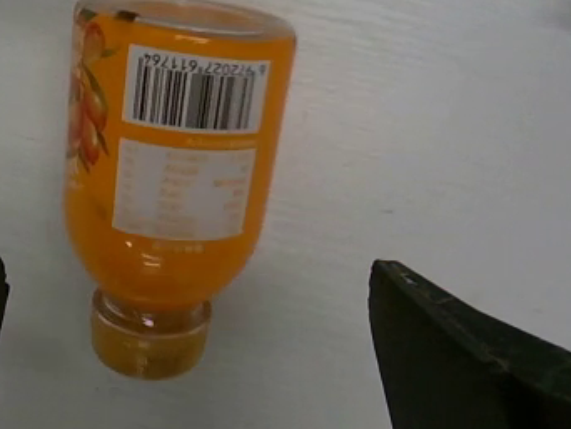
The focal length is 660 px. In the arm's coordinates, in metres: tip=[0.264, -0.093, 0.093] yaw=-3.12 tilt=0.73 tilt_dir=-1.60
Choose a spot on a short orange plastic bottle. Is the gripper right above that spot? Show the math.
Short orange plastic bottle: at (174, 169)
Going straight down, the gripper lands at: (182, 247)
Offset right in the image: about -0.003 m
Offset up in the image: about 0.022 m
Image right, in the arm's axes = (cos(yaw), sin(yaw)) = (cos(-3.12), sin(-3.12)) = (-1.000, -0.022)
Image up, in the arm's axes = (-sin(yaw), cos(yaw)) = (0.022, -1.000)
Move = offset right * image right + offset up * image up = -0.003 * (-1.000, -0.022) + 0.022 * (0.022, -1.000) = (0.003, -0.022) m
Target = tip + move = (0.264, -0.093) + (0.003, -0.022) = (0.267, -0.115) m
Length of the move = sqrt(0.003^2 + (-0.022)^2) = 0.022 m
Lined up (within 0.02 m)? 0.022 >= 0.02, so no
